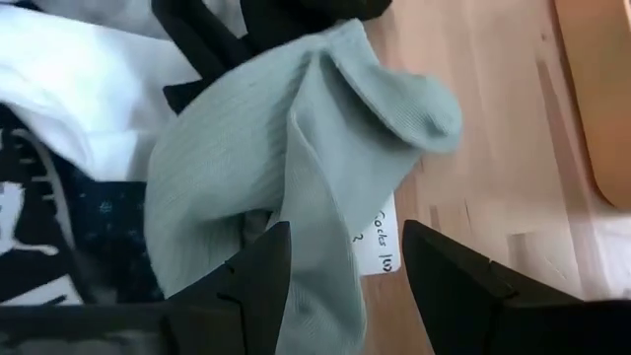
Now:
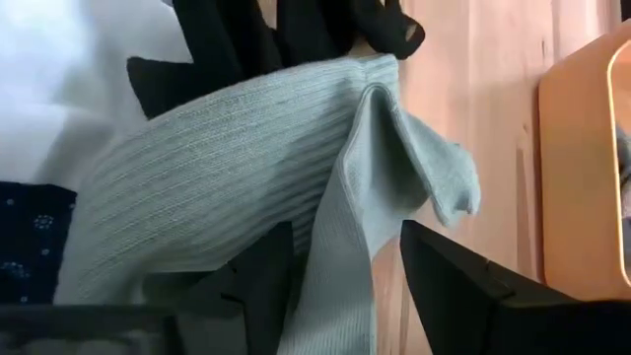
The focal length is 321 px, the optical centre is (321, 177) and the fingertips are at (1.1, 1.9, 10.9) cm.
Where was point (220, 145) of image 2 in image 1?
[215, 125]
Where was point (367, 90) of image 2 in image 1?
[314, 54]
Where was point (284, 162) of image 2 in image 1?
[267, 125]
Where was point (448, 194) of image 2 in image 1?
[407, 122]
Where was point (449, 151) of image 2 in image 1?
[403, 84]
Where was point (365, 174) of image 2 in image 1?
[323, 119]
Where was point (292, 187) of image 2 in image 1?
[278, 143]
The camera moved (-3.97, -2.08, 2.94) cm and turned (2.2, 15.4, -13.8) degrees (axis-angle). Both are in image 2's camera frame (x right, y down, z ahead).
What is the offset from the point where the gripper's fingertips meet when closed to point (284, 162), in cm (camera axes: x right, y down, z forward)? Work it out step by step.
Match in image 1: (267, 125)
Lens distortion: small
Corrected for the turn = (267, 125) rotated by (-2.2, -15.4, 13.8) degrees = (187, 111)
Disparity in x = 187 - 284 = -97 px
Pixels from centre = 187 - 321 = -134 px
Depth = (focal length × move right - pixels from centre × move ahead) / disparity = (321 × (-3.97) - (-134) × 2.94) / (-97) = (-1274.37 - (-393.96)) / (-97) = -880.41 / (-97) = 9.1 cm
Right of the camera = (x - centre x) × depth / focal length = (284 - 321) × 9.1 / 321 = -1.0 cm
Down from the camera = (y - centre y) × depth / focal length = (162 - 177) × 9.1 / 321 = -0.4 cm
Offset = (right, down, depth) - fingertips = (-1.0, -0.4, 9.1) - (1.1, 1.9, 10.9) = (-2.1, -2.3, -1.8) cm
If I closed now, would that point be between the fingertips? no
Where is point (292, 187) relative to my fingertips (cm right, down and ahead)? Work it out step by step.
Match in image 1: (278, 143)
Lens distortion: small
Corrected for the turn = (278, 143) rotated by (-2.2, -15.4, 13.8) degrees = (195, 133)
Disparity in x = 195 - 292 = -97 px
Pixels from centre = 195 - 321 = -126 px
Depth = (focal length × move right - pixels from centre × move ahead) / disparity = (321 × (-3.97) - (-126) × 2.94) / (-97) = (-1274.37 - (-370.44)) / (-97) = -903.93 / (-97) = 9.3 cm
Right of the camera = (x - centre x) × depth / focal length = (292 - 321) × 9.3 / 321 = -0.8 cm
Down from the camera = (y - centre y) × depth / focal length = (187 - 177) × 9.3 / 321 = 0.3 cm
Offset = (right, down, depth) - fingertips = (-0.8, 0.3, 9.3) - (1.1, 1.9, 10.9) = (-1.9, -1.6, -1.6) cm
If I closed now, would that point be between the fingertips? no
